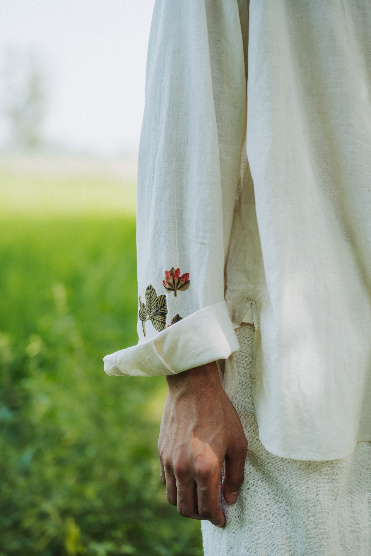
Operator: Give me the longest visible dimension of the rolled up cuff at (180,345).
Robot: Probably 15 cm.
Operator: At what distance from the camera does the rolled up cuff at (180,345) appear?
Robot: Somewhere near 61 cm.
